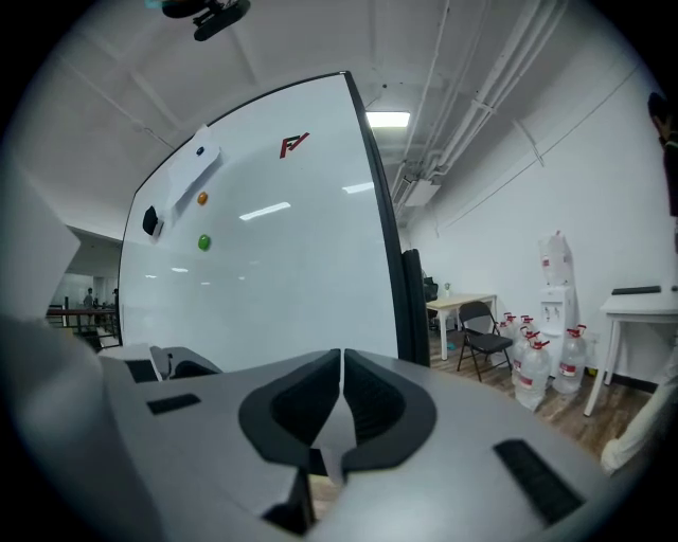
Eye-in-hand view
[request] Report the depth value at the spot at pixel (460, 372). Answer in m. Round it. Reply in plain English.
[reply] About 1.4 m from the camera.
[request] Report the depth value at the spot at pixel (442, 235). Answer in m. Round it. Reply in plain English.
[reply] About 3.1 m from the camera.
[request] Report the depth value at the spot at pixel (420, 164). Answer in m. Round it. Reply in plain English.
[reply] About 2.5 m from the camera.
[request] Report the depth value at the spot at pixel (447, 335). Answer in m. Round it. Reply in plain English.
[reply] About 2.7 m from the camera.
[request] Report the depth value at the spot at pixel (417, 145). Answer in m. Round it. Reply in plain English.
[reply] About 2.2 m from the camera.
